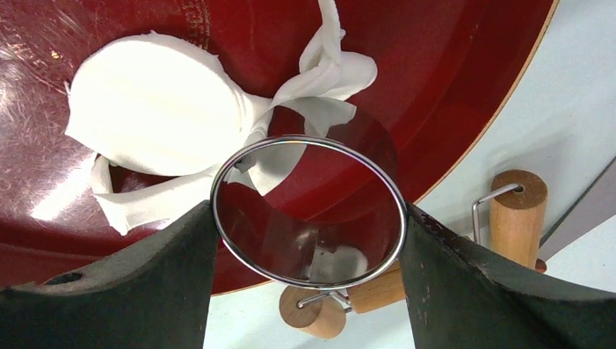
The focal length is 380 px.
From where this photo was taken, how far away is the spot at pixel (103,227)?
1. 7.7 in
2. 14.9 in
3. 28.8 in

1

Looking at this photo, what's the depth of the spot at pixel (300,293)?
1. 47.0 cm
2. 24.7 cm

2

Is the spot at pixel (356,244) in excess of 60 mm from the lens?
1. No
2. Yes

2

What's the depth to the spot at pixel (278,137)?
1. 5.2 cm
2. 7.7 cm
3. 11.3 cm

3

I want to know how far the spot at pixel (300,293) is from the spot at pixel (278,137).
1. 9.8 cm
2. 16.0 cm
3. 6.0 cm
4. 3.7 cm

2

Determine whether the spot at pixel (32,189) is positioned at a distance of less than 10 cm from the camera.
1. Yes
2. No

2

